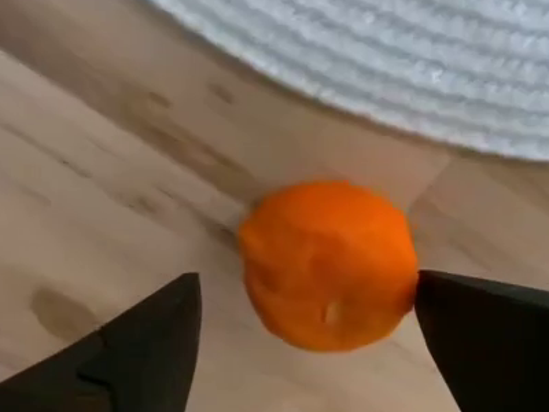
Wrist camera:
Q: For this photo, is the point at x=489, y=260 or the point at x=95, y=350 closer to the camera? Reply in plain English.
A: Should be the point at x=95, y=350.
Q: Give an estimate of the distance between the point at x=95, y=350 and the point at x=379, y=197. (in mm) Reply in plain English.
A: Roughly 76 millimetres.
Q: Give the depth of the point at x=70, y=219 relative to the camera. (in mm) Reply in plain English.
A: It's roughly 124 millimetres from the lens.
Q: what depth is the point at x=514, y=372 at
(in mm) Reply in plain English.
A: Roughly 71 millimetres.
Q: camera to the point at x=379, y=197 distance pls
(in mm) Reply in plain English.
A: That's 114 millimetres.
